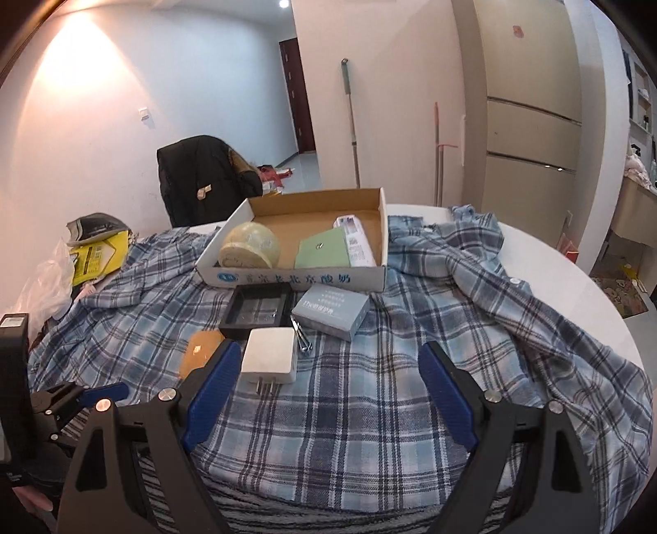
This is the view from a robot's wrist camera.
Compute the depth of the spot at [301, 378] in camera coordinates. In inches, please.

approximately 8.2 in

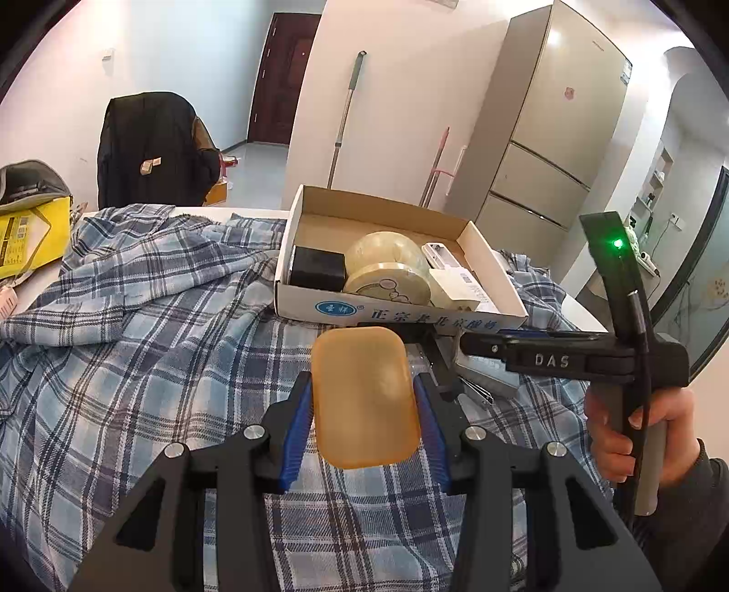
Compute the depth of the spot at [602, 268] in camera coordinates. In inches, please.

approximately 4.7 in

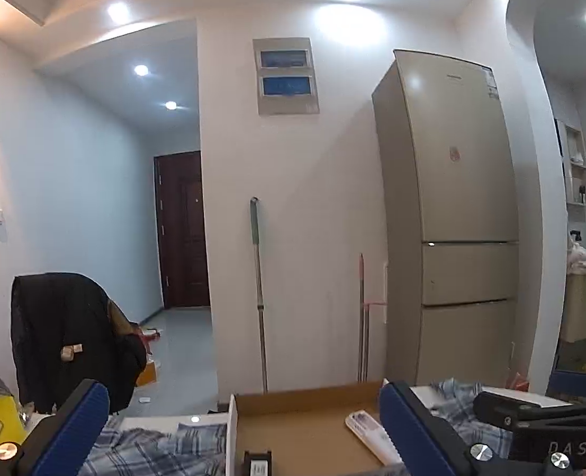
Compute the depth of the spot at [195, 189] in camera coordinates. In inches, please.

approximately 167.1 in

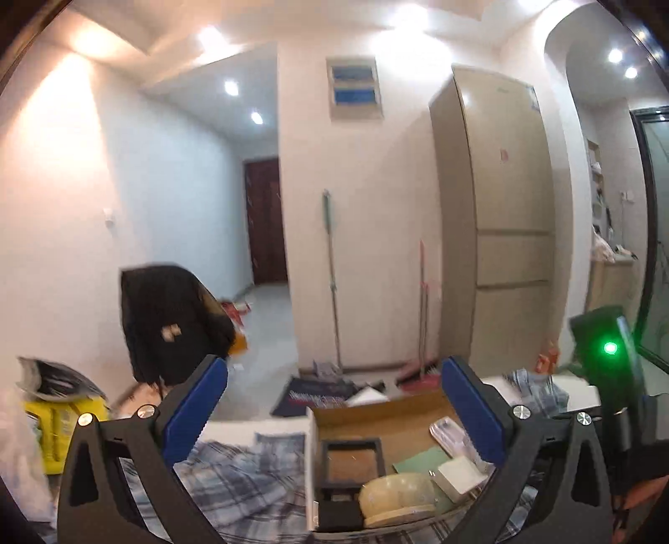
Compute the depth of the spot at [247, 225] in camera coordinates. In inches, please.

approximately 162.7 in

